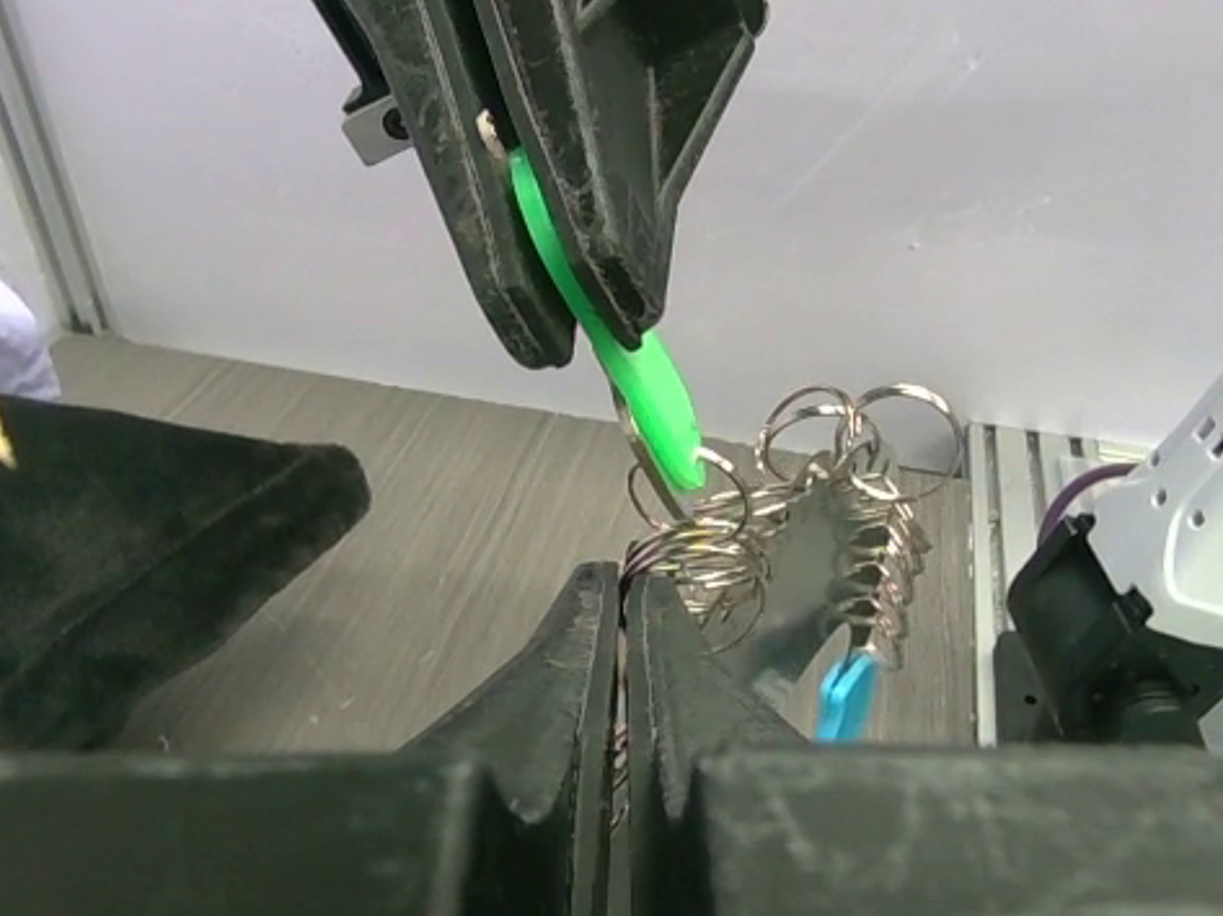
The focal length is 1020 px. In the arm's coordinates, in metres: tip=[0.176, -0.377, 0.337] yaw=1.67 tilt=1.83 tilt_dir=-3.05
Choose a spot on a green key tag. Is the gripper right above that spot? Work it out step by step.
Green key tag: pixel (645, 376)
Going straight down, the gripper lands at: (616, 587)
Gap right in the picture: about 0.004 m
Gap up in the picture: about -0.009 m (measured in the arm's xy plane; from this camera angle, the point appears above the landing spot)
Picture right, in the arm's axes = (cos(yaw), sin(yaw)) = (cos(1.67), sin(1.67)) = (-0.099, 0.995)
Picture up, in the arm's axes = (-sin(yaw), cos(yaw)) = (-0.995, -0.099)
Move = gap right * picture right + gap up * picture up = 0.004 * (-0.099, 0.995) + (-0.009) * (-0.995, -0.099) = (0.009, 0.005) m
Target = tip + move = (0.176, -0.377) + (0.009, 0.005) = (0.185, -0.372) m
Distance to move = sqrt(0.009^2 + 0.005^2) = 0.010 m
Lined up (within 0.02 m)? 0.010 < 0.02, so yes
